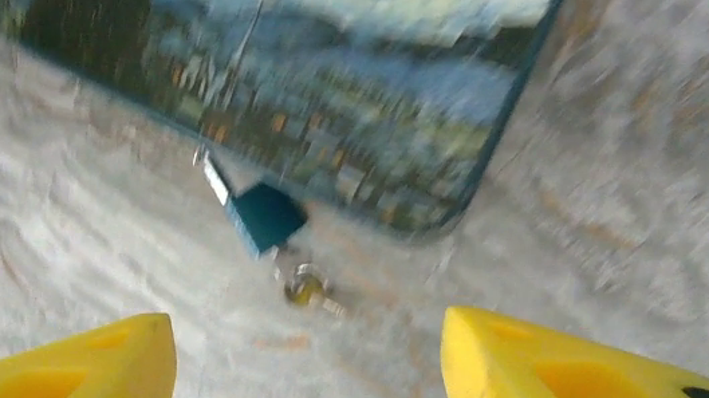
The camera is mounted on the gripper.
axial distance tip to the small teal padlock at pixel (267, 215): 10.0 centimetres
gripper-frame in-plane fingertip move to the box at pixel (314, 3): 0.2 centimetres right, 4.2 centimetres up
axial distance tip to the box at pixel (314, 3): 7.9 centimetres
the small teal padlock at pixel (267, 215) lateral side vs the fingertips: Left
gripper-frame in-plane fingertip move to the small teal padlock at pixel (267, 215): 1.5 centimetres left, 4.3 centimetres down
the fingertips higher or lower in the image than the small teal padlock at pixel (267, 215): Lower
